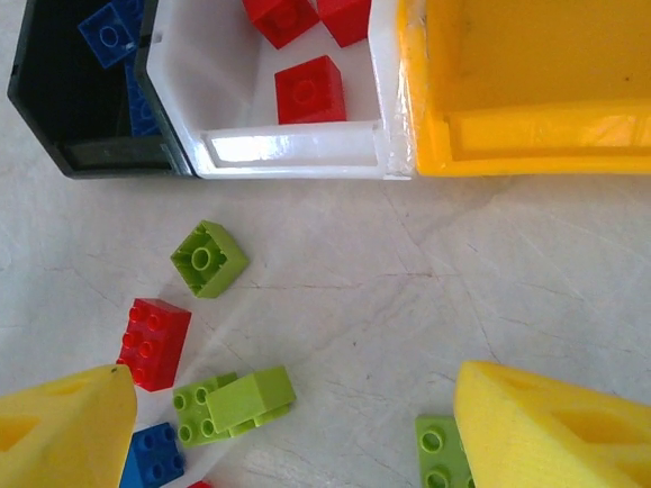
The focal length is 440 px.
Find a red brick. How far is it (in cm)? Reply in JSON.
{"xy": [153, 342], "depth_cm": 25.7}
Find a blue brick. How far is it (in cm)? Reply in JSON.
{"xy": [153, 457], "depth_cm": 24.5}
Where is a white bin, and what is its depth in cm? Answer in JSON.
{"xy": [291, 148], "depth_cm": 21.1}
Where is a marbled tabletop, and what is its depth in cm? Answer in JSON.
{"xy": [404, 286], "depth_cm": 21.5}
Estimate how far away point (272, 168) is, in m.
0.222
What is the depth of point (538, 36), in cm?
20.1
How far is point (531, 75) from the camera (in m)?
0.200
